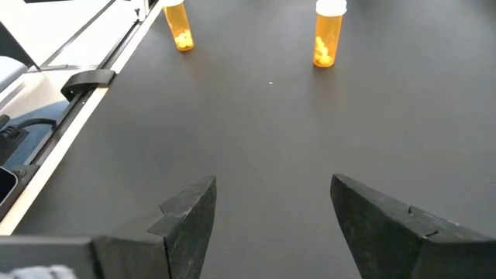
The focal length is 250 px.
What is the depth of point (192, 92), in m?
0.258
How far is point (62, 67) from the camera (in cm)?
191.2
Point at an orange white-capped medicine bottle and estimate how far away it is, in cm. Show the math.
Location: (173, 12)
Endpoints: (169, 26), (188, 22)
Size in pixels = √((188 - 169)² + (26 - 22)²) = 19 px
Physical size ≈ 2.3 cm
Depth = focal length × physical size / size in pixels = 250 × 2.3 / 19 = 30.3 cm
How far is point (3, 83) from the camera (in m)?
0.359
